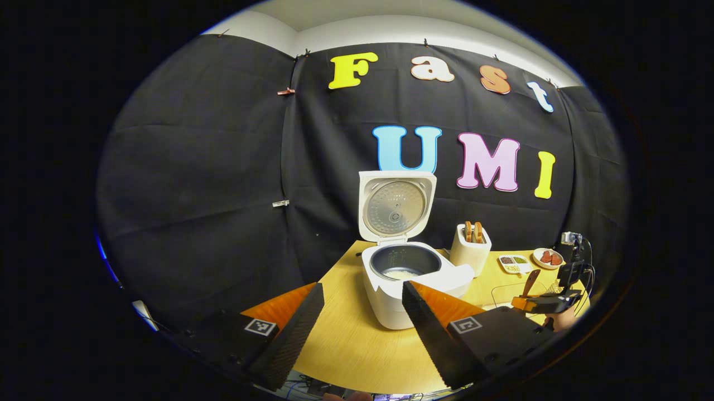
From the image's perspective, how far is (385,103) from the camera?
757 millimetres

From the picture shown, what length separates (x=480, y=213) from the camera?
726 millimetres

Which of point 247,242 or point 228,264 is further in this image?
point 247,242

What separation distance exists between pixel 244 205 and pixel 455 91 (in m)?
1.218

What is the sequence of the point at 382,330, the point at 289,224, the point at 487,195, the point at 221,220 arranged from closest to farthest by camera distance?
1. the point at 382,330
2. the point at 221,220
3. the point at 487,195
4. the point at 289,224

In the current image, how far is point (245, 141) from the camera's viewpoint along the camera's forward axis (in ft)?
2.172

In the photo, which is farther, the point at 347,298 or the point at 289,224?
the point at 289,224

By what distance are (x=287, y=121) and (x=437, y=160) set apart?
2.761 ft

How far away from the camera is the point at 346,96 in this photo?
2.581 feet

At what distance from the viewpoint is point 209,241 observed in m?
0.521

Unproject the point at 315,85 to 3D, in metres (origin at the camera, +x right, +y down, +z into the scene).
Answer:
(-0.256, -0.789, 0.802)

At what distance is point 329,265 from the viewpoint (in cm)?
105.0

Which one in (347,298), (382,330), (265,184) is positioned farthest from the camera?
(265,184)

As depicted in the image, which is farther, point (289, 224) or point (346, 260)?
point (289, 224)

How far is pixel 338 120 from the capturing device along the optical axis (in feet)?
2.731

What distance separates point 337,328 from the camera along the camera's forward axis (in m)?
0.357

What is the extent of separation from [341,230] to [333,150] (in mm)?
496

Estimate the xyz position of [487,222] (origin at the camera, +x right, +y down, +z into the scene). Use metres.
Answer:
(0.640, 0.104, 0.717)

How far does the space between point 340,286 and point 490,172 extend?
2.806 feet

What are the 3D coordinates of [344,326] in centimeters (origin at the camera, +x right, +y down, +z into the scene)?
(-3.9, 36.6, 36.6)

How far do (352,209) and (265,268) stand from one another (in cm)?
60.1

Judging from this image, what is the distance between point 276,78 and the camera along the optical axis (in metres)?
0.714

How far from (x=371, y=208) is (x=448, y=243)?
573mm
